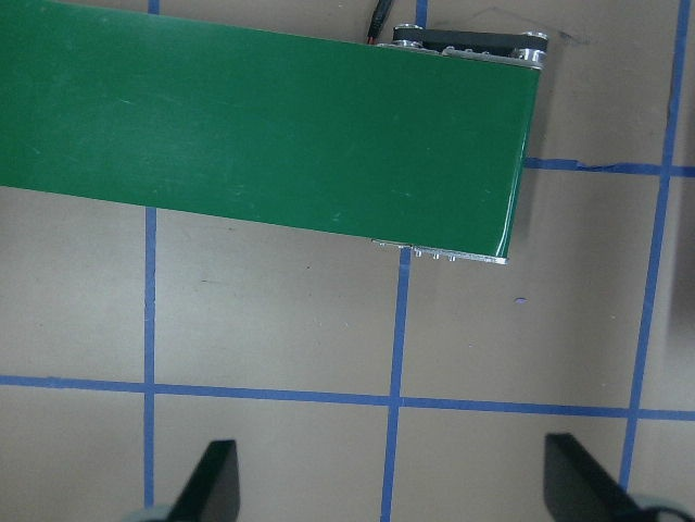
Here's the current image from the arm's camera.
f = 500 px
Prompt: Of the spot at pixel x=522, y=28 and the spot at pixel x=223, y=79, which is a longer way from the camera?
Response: The spot at pixel x=522, y=28

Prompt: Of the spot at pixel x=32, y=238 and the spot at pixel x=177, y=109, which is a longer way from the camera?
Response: The spot at pixel x=32, y=238

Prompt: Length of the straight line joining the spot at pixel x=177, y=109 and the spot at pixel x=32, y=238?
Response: Approx. 214 millimetres

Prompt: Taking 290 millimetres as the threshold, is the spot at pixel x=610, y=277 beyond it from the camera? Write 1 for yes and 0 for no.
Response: 1

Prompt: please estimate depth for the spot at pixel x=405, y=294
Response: Approx. 490 millimetres

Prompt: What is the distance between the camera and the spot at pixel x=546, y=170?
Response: Approx. 475 millimetres

